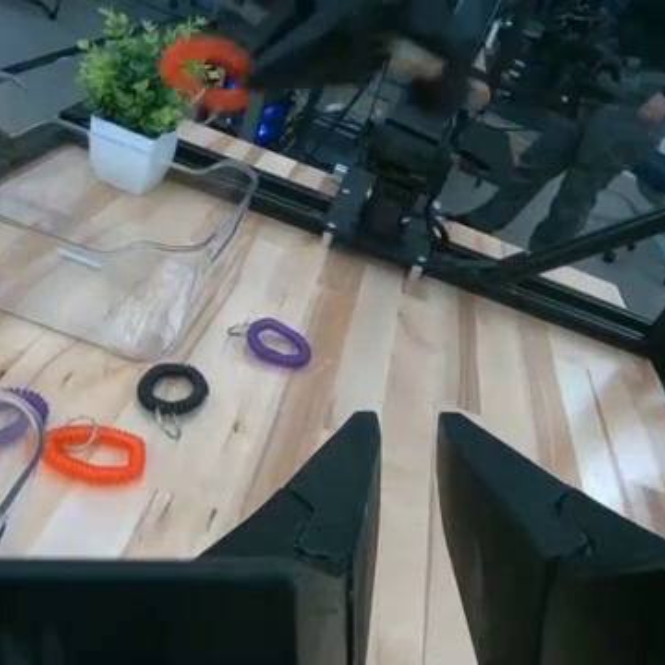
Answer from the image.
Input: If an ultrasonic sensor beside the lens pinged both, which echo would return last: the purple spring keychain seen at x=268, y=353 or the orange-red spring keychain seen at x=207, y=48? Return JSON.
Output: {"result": "the purple spring keychain"}
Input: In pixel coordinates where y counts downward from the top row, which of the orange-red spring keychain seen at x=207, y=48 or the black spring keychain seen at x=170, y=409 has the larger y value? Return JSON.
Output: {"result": "the black spring keychain"}
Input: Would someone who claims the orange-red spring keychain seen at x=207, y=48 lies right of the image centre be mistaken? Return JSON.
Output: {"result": "yes"}
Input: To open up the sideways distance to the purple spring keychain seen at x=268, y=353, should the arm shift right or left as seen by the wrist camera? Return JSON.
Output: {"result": "right"}
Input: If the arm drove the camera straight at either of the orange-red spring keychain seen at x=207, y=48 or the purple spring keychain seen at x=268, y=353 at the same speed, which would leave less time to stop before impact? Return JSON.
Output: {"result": "the orange-red spring keychain"}
